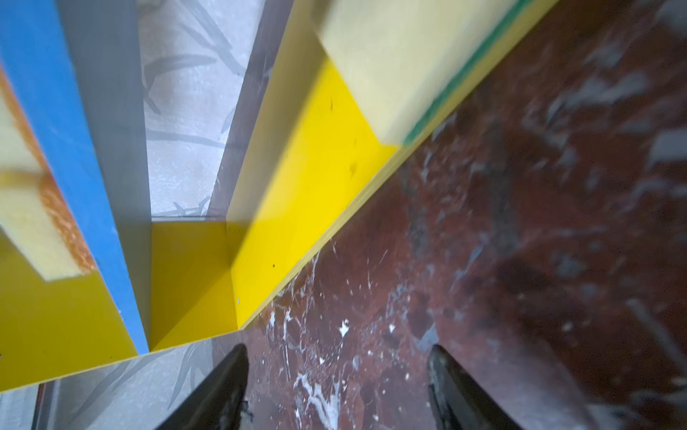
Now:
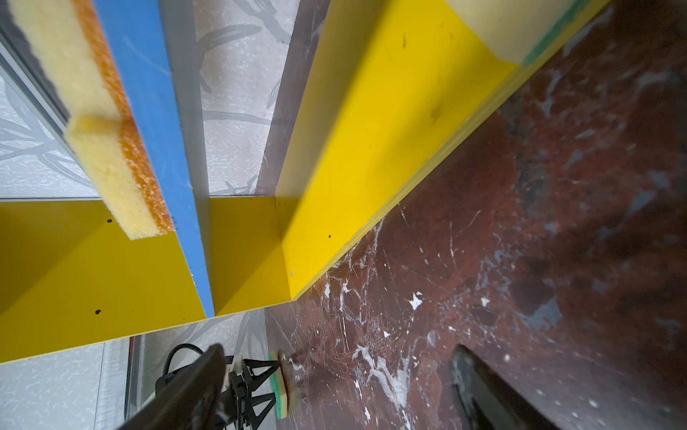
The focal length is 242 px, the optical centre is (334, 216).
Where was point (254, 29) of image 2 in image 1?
[208, 60]
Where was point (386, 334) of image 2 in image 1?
[322, 361]
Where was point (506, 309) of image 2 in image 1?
[405, 334]
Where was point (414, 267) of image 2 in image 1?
[342, 297]
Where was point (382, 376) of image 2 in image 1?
[318, 402]
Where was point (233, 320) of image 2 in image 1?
[174, 353]
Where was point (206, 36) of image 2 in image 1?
[158, 61]
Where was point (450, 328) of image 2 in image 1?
[369, 352]
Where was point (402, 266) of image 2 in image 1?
[333, 295]
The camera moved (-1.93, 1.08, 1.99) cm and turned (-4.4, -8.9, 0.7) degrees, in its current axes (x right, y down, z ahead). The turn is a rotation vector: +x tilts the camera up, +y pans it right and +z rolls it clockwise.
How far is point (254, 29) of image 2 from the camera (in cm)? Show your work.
Match in image 1: (208, 60)
Lens distortion: small, but non-square pixels can throw off triangulation
Estimated depth ≈ 40.6 cm
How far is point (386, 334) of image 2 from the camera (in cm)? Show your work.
Match in image 1: (322, 361)
Lens distortion: small, but non-square pixels can throw off triangulation
Estimated depth ≈ 20.1 cm
